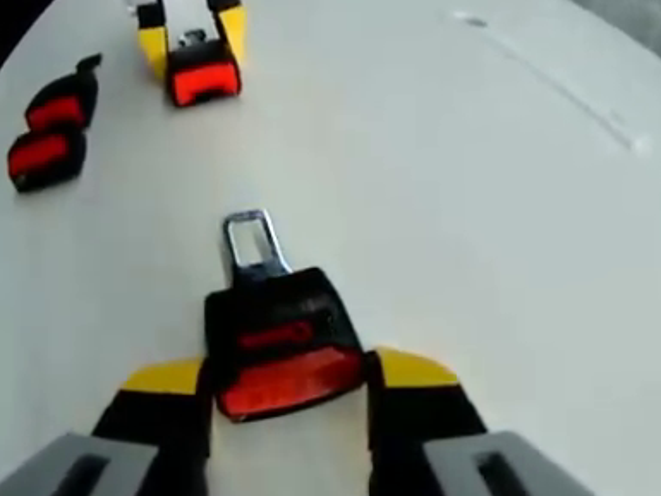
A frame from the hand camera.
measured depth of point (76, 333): 136mm.
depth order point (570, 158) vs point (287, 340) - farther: Point (570, 158).
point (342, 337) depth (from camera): 111mm.
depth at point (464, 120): 246mm.
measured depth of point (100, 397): 122mm.
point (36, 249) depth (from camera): 158mm.
